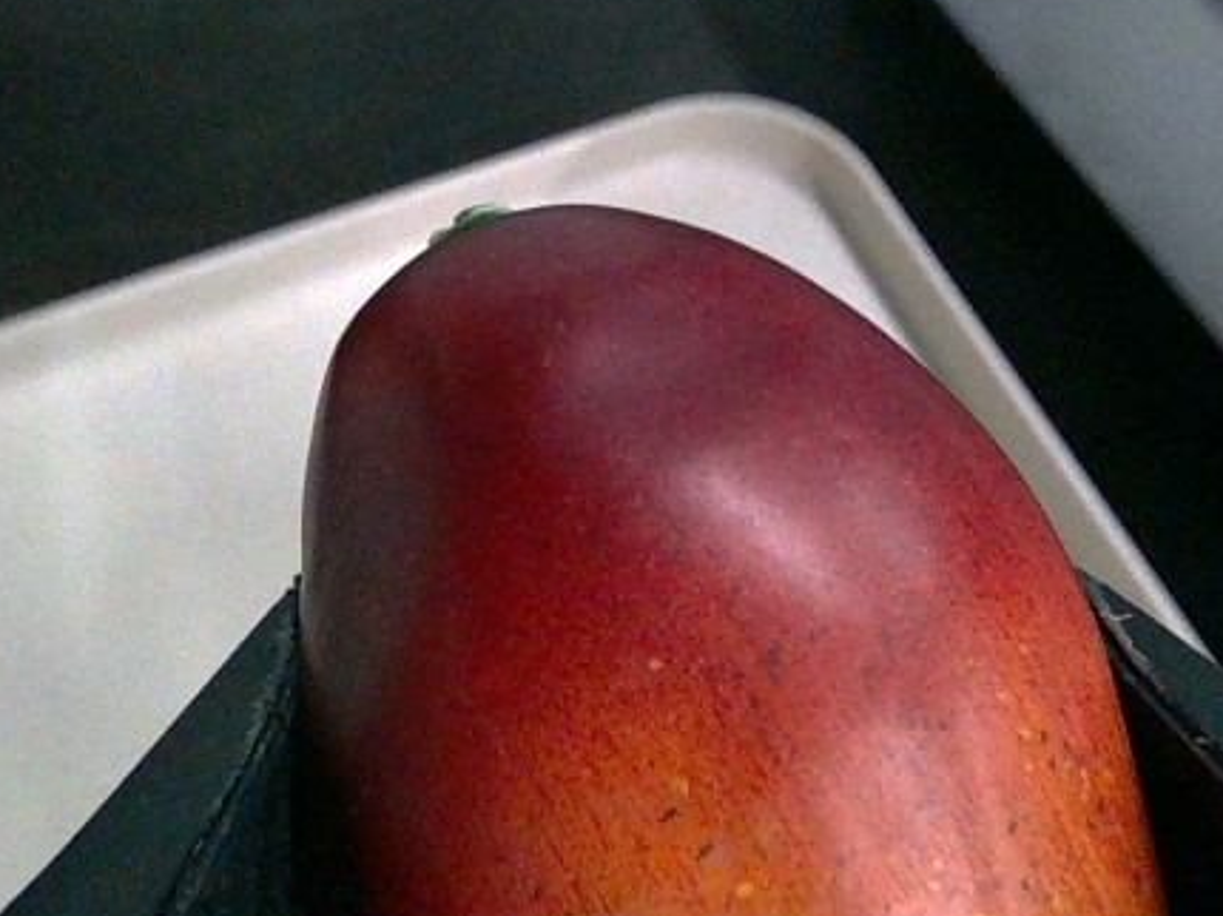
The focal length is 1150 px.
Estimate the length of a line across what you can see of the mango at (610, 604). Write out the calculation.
True size ~ 5.7 cm
Edge pixels: (302, 604), (1087, 604)
Size in the image = 1087 - 302 = 785 px
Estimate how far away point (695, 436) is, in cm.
7.6
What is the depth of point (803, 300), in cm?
8.9
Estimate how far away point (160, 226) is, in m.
0.251
